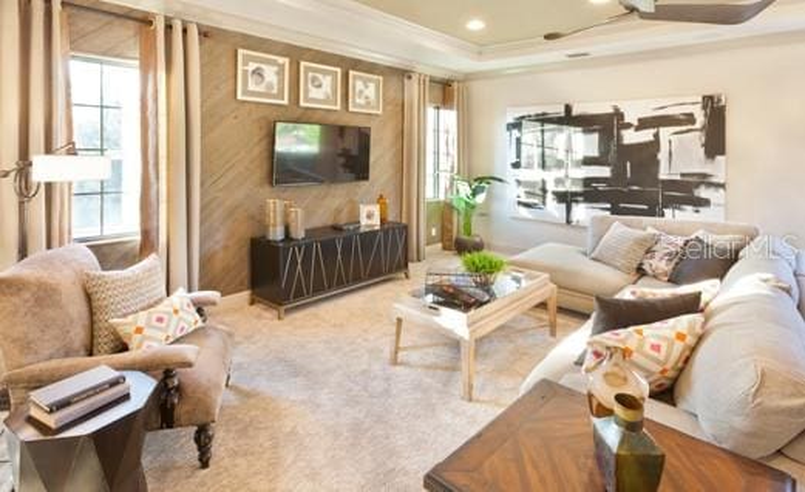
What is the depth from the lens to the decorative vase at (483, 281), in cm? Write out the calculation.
Edges: (471, 276), (496, 277)
Physical span across the line of sight ≈ 17.6 cm
Span in the image = √((496 − 471)² + (277 − 276)²) = 25 px
Focal length ≈ 470 px
Distance from the camera = focal length × physical span ÷ span in the image = 470 × 17.6 ÷ 25 = 330.9 cm
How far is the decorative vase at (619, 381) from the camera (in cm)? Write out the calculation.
Edges: (587, 395), (648, 383)
Physical span across the line of sight ≈ 15.3 cm
Span in the image = √((648 − 587)² + (395 − 383)²) = 62 px
Distance from the camera = focal length × physical span ÷ span in the image = 470 × 15.3 ÷ 62 = 116.0 cm
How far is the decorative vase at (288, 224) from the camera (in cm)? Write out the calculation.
Edges: (289, 200), (290, 237)
Physical span across the line of sight ≈ 35.7 cm
Span in the image = √((290 − 289)² + (237 − 200)²) = 37 px
Distance from the camera = focal length × physical span ÷ span in the image = 470 × 35.7 ÷ 37 = 453.5 cm
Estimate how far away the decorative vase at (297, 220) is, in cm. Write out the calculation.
Edges: (294, 206), (296, 239)
Physical span across the line of sight ≈ 31.1 cm
Span in the image = √((296 − 294)² + (239 − 206)²) = 33 px
Distance from the camera = focal length × physical span ÷ span in the image = 470 × 31.1 ÷ 33 = 442.9 cm
